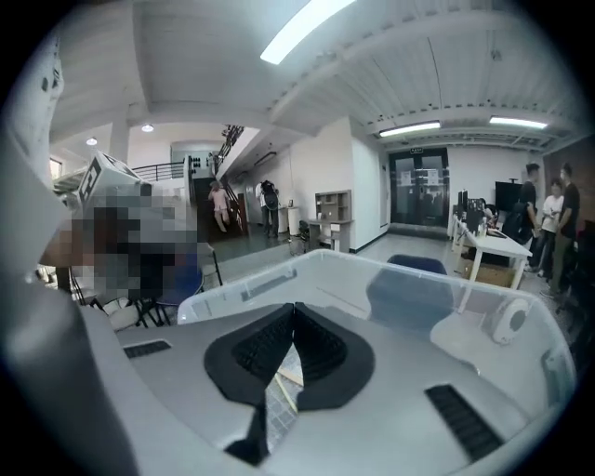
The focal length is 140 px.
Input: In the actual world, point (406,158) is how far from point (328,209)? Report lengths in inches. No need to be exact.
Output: 134 in
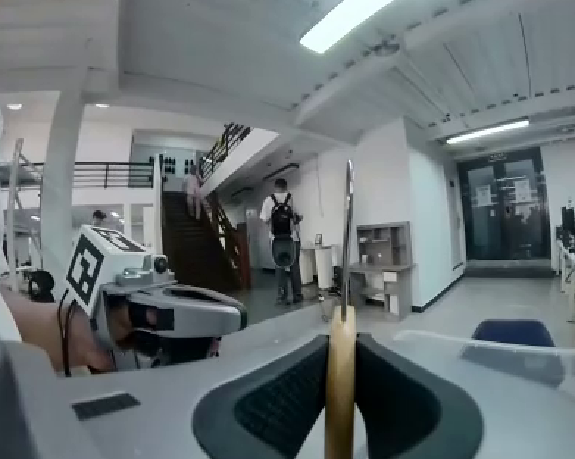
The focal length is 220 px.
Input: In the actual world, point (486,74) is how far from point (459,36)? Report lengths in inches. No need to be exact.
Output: 31 in
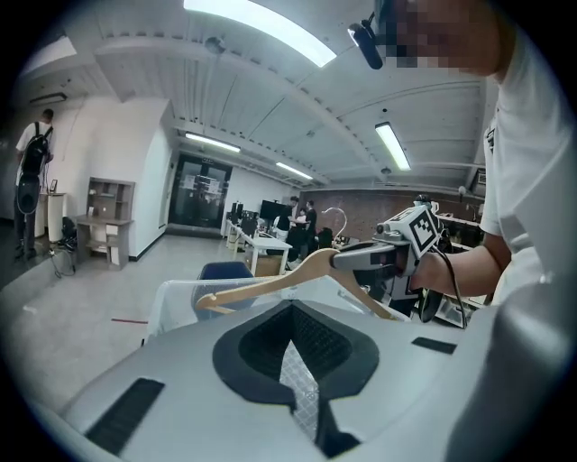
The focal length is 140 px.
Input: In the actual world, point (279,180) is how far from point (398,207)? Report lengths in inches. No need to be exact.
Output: 168 in
